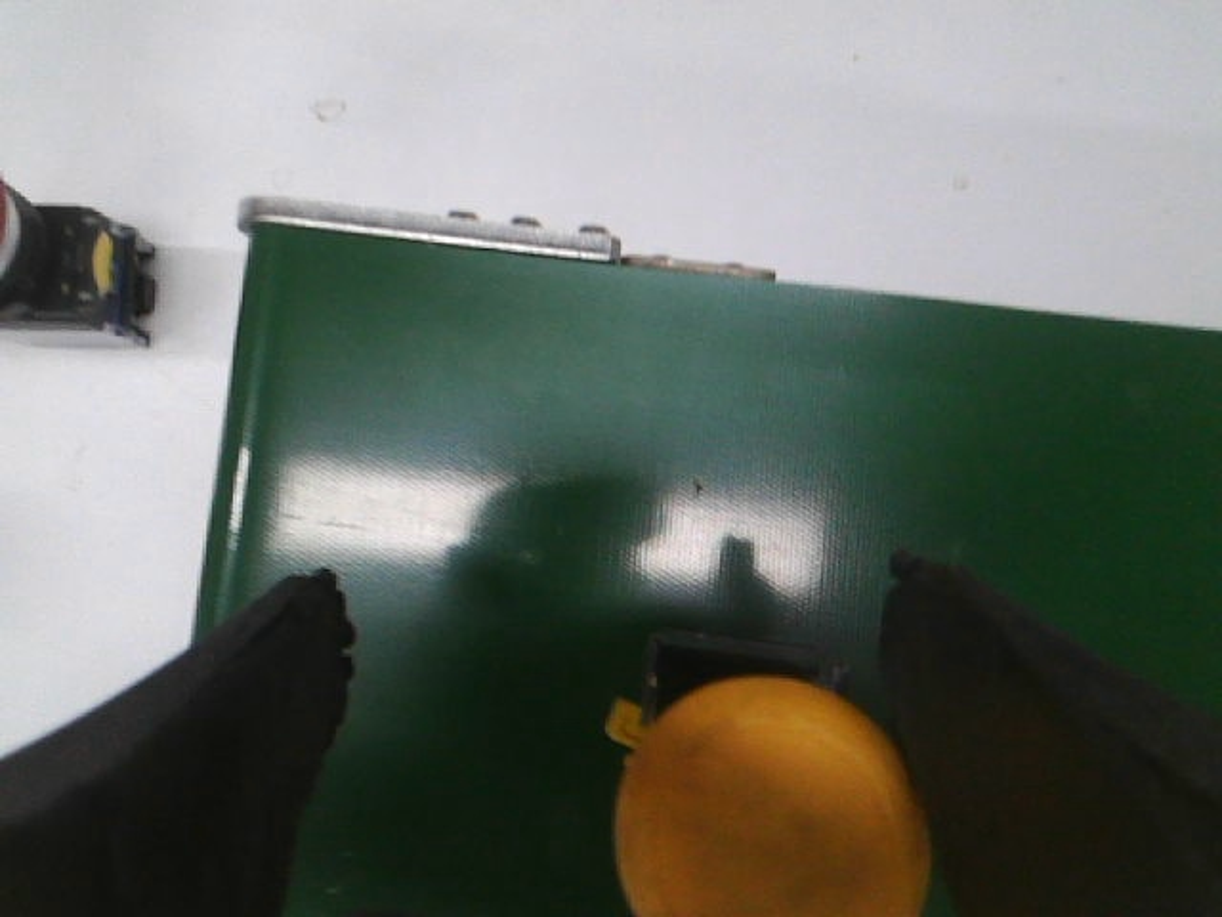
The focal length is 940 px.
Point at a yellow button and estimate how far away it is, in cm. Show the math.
Position in the image: (772, 799)
Edge pixels: (617, 796), (913, 796)
Size in pixels = 913 - 617 = 296 px
Physical size ≈ 3.6 cm
Depth = focal length × physical size / size in pixels = 940 × 3.6 / 296 = 11.4 cm
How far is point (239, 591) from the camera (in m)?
0.19
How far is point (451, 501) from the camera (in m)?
0.19
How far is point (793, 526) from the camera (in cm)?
19.4
